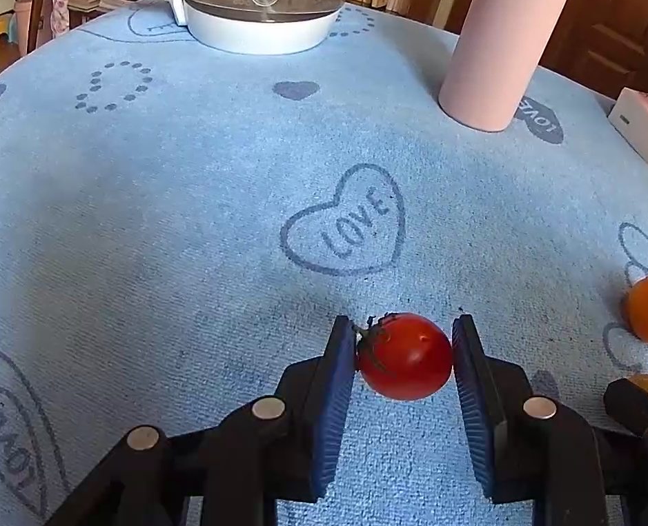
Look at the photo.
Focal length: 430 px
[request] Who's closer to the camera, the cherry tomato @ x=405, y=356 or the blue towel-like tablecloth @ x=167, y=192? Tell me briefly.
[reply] Looks like the cherry tomato.
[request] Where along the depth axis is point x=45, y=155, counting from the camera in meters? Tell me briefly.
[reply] Depth: 0.198 m.
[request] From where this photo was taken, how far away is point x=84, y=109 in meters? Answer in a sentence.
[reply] Its depth is about 0.226 m.
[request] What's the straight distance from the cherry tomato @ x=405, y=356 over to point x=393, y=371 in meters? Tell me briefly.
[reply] Approximately 0.006 m.
